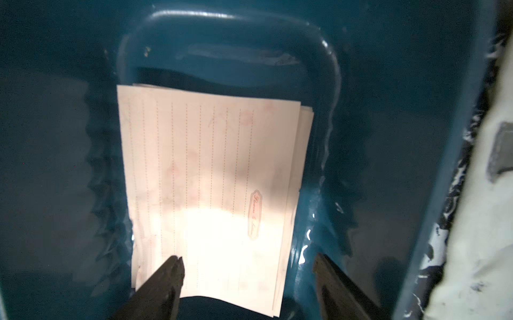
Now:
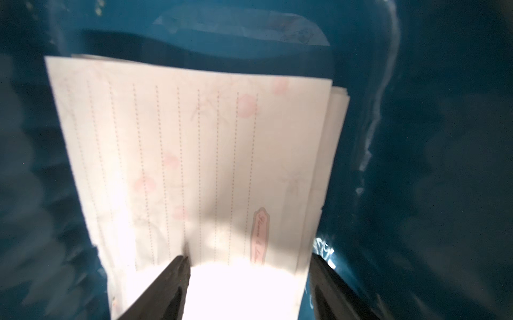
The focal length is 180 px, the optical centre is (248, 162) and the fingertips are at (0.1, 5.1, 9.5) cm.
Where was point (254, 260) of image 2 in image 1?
[251, 229]
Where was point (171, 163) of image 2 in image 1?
[192, 157]
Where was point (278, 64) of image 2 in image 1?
[266, 91]
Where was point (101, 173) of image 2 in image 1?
[144, 163]
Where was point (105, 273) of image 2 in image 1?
[134, 244]
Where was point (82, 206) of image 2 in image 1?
[126, 188]
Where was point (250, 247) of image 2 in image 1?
[247, 219]
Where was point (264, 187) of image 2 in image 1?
[258, 174]
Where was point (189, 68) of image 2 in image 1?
[208, 92]
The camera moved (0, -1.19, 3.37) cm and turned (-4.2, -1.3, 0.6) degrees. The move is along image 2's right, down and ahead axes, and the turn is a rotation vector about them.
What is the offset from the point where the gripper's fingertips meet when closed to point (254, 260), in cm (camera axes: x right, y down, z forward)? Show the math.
Same point in image 1: (251, 229)
Lens distortion: small
With the camera's turn undone = (251, 229) rotated by (4.2, 1.3, -0.6) degrees = (256, 214)
Disparity in y = 214 - 260 = -46 px
Pixels from centre = 214 - 162 = 52 px
Depth = (focal length × move down - pixels from centre × move ahead) / disparity = (180 × (-1.19) - 52 × 3.37) / (-46) = (-214.2 - 175.24) / (-46) = -389.44 / (-46) = 8.5 cm
Right of the camera ≈ 0.3 cm
Down from the camera ≈ 4.3 cm
From the fingertips = (right, down, depth) - fingertips = (0.3, 4.3, 8.5) - (0.1, 5.1, 9.5) = (0.2, -0.8, -1.0) cm
Would the fingertips close on that exact spot? maybe
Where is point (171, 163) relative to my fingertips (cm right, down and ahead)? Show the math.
Same point in image 1: (192, 157)
Lens distortion: small
With the camera's turn undone = (192, 157) rotated by (4.2, 1.3, -0.6) degrees = (196, 144)
Disparity in x = 196 - 171 = 25 px
Pixels from centre = 196 - 248 = -52 px
Depth = (focal length × move right - pixels from centre × move ahead) / disparity = (180 × 0 - (-52) × 3.37) / 25 = (0 - (-175.24)) / 25 = 175.24 / 25 = 7.0 cm
Right of the camera = (x - centre x) × depth / focal length = (171 - 248) × 7.0 / 180 = -3.0 cm
Down from the camera = (y - centre y) × depth / focal length = (163 - 162) × 7.0 / 180 = 0.0 cm
From the fingertips = (right, down, depth) - fingertips = (-3.0, 0.0, 7.0) - (0.1, 5.1, 9.5) = (-3.1, -5.1, -2.5) cm
Would the fingertips close on that exact spot? no
